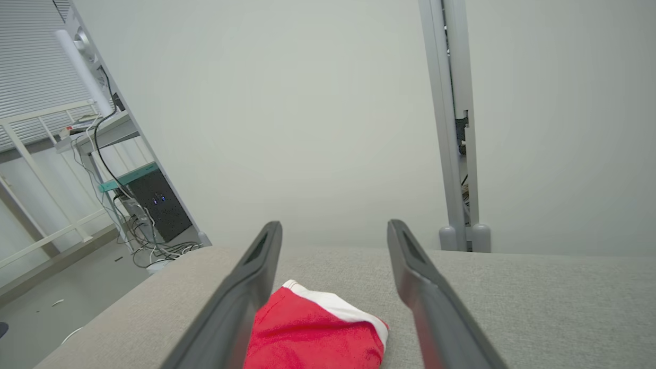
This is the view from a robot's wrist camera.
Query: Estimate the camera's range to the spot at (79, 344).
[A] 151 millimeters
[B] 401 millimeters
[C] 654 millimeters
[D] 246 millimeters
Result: [B] 401 millimeters
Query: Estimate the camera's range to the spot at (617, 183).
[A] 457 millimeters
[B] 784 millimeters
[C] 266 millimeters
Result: [A] 457 millimeters
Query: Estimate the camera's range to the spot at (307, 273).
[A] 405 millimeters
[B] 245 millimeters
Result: [A] 405 millimeters
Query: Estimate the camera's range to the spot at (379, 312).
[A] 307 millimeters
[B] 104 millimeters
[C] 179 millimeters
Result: [A] 307 millimeters
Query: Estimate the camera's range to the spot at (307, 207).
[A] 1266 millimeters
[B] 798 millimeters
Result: [B] 798 millimeters
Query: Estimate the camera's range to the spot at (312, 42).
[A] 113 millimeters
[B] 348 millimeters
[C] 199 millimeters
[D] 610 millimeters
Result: [D] 610 millimeters
